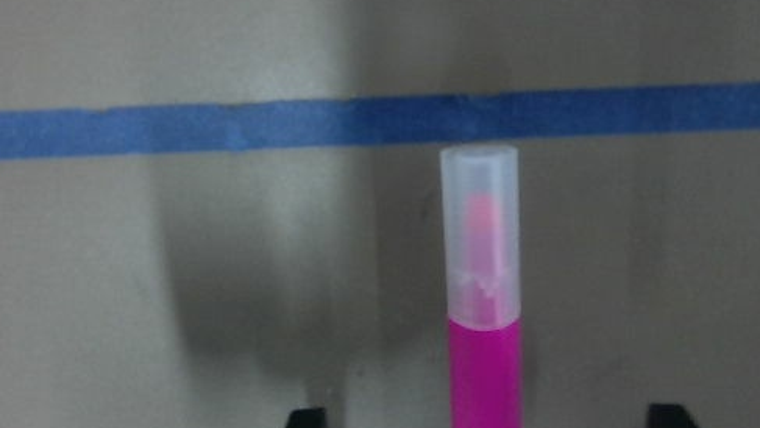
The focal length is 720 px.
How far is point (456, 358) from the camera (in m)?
0.148
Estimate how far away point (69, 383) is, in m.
0.160
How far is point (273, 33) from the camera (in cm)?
14.7
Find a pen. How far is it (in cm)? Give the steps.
Pixel: (478, 172)
Opposite edges: (449, 349), (519, 347)
Apparent size = √((519 - 449)² + (349 - 347)²) = 70 px
Physical size ≈ 1.5 cm
Depth = focal length × physical size / apparent size = 720 × 1.5 / 70 = 15.4 cm
